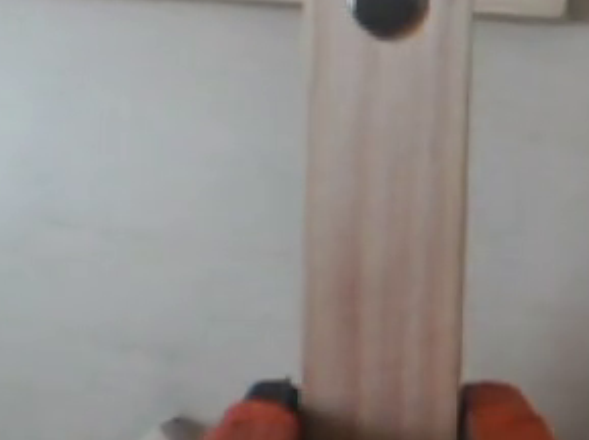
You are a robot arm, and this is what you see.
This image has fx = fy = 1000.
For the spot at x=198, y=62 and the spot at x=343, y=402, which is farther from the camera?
The spot at x=198, y=62
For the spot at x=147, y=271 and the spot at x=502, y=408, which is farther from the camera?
The spot at x=147, y=271
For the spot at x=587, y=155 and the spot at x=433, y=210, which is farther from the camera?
The spot at x=587, y=155
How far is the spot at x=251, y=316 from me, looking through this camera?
161 millimetres
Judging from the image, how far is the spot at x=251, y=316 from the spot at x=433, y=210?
70 millimetres
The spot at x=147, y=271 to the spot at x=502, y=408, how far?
79 millimetres
